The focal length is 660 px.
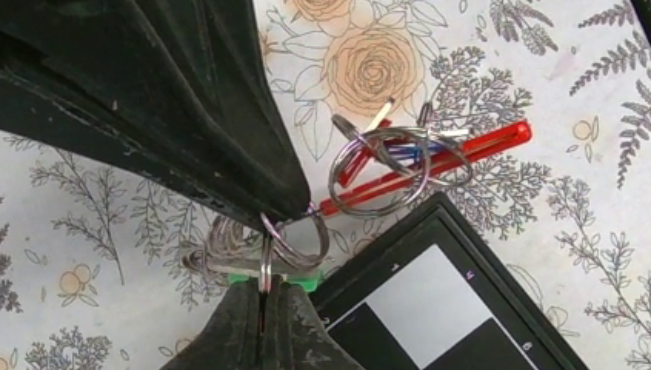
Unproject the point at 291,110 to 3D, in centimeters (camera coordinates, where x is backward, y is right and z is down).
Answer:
(-29.1, -1.5, -3.2)

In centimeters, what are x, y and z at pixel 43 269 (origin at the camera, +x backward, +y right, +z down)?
(-29.5, -13.0, 3.9)

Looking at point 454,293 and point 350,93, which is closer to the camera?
point 454,293

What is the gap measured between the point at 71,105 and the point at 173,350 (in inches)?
8.27

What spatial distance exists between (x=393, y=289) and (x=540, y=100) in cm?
10.1

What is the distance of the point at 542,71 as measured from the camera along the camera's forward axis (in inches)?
11.24

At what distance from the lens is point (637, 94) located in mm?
283

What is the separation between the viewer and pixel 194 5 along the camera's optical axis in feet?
0.388

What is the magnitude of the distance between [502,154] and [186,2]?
196mm

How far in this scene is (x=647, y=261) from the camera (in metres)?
0.280

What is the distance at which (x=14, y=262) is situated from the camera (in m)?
0.296

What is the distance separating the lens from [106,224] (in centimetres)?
29.4

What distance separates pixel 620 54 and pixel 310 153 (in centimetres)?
13.5

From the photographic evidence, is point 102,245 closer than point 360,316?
No

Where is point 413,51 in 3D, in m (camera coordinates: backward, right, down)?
(-0.289, 0.037, -0.057)

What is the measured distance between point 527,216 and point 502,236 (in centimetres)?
1.3

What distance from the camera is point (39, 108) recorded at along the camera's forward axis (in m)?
0.101

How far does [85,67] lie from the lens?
9.6 centimetres

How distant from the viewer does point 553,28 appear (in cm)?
28.6

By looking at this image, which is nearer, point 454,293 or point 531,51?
point 454,293

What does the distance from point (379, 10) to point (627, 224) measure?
13.7 centimetres
